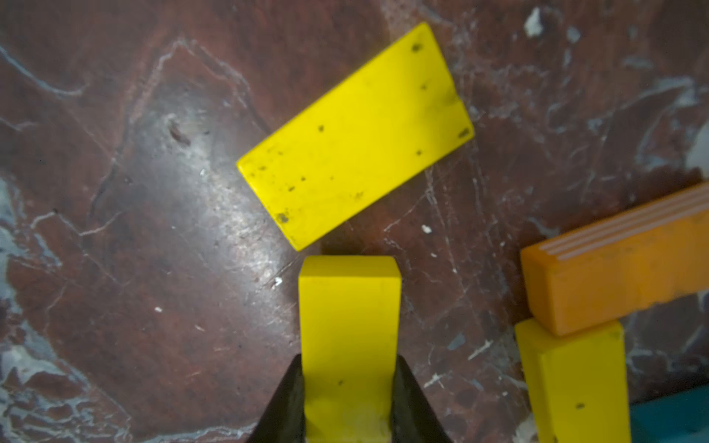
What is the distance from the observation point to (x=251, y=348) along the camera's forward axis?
10.4 cm

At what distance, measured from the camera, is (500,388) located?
112mm

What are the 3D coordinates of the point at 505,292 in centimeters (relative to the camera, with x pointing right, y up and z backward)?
(6.3, -2.6, -9.8)

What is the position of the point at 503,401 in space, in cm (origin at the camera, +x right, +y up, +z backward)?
(7.2, -7.7, -11.4)

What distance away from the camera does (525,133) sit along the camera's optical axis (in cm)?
8.3

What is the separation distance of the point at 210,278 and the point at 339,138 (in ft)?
0.230

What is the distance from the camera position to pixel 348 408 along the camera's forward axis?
3.28 inches

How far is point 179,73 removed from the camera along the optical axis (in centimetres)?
7.6

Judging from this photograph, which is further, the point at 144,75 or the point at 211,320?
the point at 211,320

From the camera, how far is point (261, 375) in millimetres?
108

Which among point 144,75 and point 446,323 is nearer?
point 144,75

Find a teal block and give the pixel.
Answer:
[672,417]

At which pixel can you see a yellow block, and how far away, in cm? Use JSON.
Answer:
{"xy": [348, 307], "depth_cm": 7.5}

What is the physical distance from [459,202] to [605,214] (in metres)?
0.054

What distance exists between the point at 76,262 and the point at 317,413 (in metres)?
0.102

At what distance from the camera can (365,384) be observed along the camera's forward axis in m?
0.081

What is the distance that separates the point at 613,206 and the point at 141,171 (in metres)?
0.166

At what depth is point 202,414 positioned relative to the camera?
11.4 cm

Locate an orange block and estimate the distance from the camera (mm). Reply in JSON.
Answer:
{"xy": [622, 275], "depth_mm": 81}
